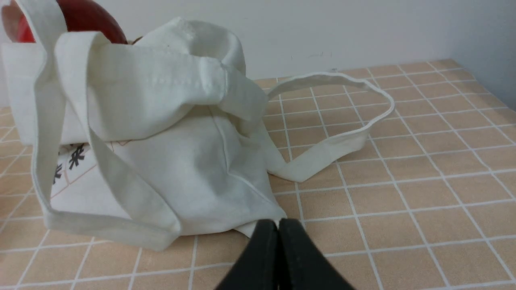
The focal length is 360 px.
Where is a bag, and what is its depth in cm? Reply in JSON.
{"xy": [153, 104], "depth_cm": 23.8}
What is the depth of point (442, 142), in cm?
41.7
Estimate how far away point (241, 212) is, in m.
0.273
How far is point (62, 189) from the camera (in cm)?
27.1
